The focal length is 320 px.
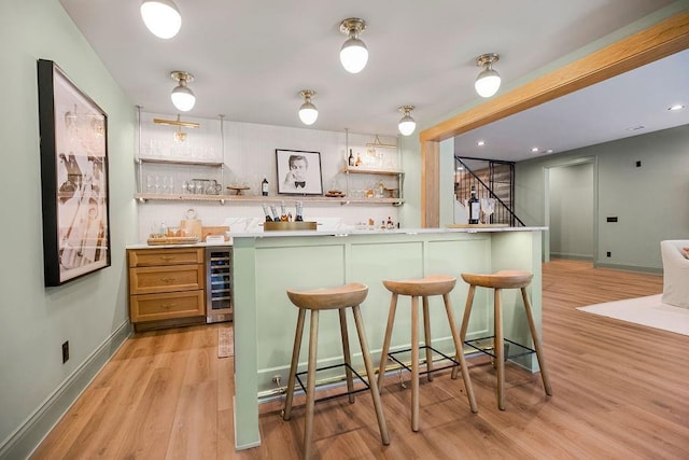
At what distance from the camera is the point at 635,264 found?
6688mm

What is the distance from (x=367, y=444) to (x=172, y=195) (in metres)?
3.56

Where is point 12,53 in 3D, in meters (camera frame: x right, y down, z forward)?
(-1.64, -0.87, 1.60)

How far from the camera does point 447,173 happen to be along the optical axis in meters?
4.91

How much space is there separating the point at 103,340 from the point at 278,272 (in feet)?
5.93

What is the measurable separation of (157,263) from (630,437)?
13.1 ft

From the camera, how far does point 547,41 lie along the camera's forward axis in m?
2.62

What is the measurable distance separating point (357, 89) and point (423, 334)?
2.57 m

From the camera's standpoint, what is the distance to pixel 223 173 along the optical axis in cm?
445

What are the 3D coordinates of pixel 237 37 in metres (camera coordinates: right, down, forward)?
(-0.83, -1.49, 2.51)

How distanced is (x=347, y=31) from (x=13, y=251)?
7.92 ft

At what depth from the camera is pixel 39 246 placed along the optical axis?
1.79 meters

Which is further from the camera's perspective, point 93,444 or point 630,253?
point 630,253

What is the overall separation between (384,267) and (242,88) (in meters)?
2.49

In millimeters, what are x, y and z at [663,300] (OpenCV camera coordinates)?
(4101, 899, 4164)

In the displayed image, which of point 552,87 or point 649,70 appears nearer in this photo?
point 552,87

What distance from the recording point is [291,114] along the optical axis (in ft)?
14.0

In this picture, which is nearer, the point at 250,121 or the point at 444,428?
the point at 444,428

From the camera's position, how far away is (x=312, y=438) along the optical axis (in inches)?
66.9

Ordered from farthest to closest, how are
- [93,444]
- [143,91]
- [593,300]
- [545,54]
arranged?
1. [593,300]
2. [143,91]
3. [545,54]
4. [93,444]

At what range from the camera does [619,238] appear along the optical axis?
6945 millimetres

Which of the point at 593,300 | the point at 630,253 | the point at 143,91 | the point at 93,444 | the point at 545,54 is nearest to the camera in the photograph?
the point at 93,444

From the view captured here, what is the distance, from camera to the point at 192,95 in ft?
10.1
